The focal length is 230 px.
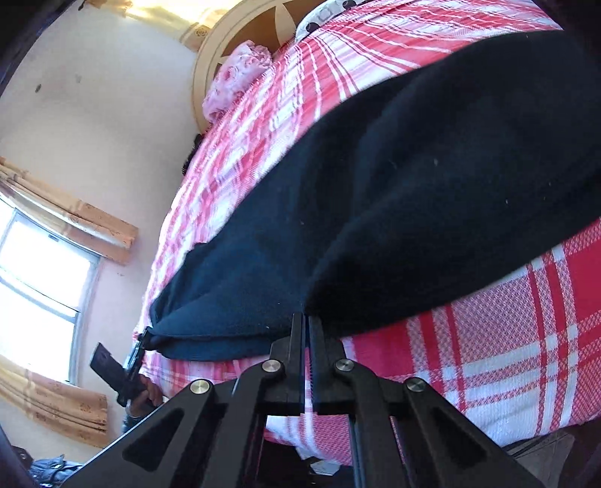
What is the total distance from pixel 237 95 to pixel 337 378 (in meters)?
1.385

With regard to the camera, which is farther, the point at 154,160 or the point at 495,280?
the point at 154,160

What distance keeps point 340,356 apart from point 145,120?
7.816ft

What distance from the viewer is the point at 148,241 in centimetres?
147.8

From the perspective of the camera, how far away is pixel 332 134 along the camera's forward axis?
0.562ft

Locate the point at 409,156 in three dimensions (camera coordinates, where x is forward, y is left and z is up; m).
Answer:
(0.124, -0.066, 0.064)

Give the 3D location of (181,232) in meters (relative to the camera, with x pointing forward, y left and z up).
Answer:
(0.542, 0.316, 0.069)

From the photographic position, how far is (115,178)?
1358 mm

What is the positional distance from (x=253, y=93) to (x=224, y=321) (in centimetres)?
96.9

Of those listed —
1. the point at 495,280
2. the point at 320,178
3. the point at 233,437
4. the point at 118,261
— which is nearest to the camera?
the point at 233,437

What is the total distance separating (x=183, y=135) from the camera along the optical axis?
168.3 cm

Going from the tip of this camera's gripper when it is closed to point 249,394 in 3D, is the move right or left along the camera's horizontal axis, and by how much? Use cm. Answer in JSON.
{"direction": "left", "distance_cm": 1.8}

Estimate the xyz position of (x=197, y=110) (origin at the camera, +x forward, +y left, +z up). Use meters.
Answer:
(1.468, 0.862, 1.215)

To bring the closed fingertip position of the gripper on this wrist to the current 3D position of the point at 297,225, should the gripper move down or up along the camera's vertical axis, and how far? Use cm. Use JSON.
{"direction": "up", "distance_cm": 6.2}

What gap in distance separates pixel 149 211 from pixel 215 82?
3.663ft

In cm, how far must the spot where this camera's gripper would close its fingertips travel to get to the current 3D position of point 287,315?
2.5

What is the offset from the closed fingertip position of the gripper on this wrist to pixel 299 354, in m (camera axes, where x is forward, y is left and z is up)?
(-0.042, 0.002, -0.002)

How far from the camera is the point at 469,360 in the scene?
0.079 meters

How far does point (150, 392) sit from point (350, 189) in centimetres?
50.7

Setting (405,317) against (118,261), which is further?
(118,261)

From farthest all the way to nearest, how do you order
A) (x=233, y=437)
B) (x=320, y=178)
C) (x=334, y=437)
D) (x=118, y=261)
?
(x=118, y=261)
(x=320, y=178)
(x=334, y=437)
(x=233, y=437)

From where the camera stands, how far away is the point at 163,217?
64.30 inches

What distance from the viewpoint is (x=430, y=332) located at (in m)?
0.102

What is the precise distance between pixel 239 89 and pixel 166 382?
1.334 metres

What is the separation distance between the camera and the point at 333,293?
12.8cm

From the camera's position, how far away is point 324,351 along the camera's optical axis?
87 mm

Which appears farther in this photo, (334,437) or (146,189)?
(146,189)
